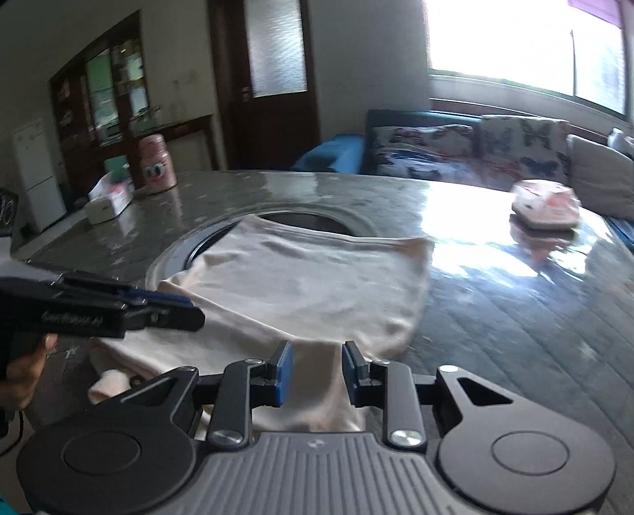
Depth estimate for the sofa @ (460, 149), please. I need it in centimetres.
158.4

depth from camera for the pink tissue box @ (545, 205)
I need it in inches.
15.0

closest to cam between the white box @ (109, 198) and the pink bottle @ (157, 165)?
white box

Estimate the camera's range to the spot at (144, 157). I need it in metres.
0.665

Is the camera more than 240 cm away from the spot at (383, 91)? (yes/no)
no

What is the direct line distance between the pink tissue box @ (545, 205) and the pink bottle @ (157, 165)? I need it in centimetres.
83.1

